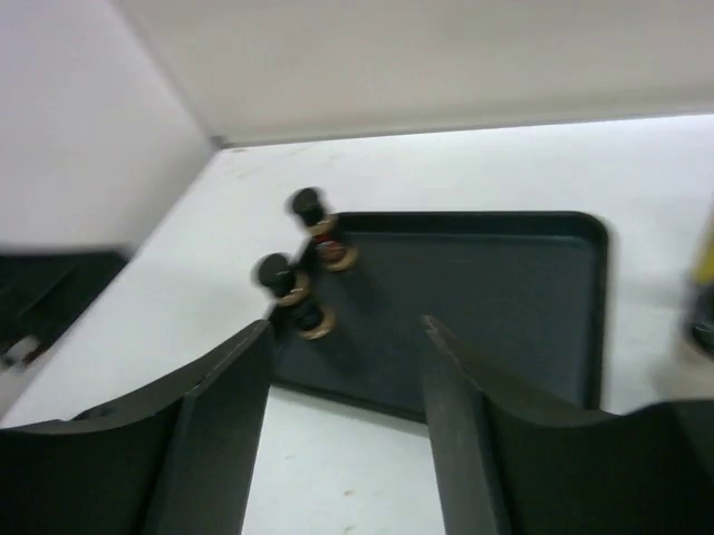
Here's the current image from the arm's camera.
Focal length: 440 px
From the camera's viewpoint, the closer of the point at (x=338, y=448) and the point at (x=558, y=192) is the point at (x=338, y=448).
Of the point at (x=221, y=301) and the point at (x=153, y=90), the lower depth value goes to the point at (x=221, y=301).
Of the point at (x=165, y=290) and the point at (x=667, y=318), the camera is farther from the point at (x=165, y=290).
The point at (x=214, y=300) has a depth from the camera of 593 millimeters.
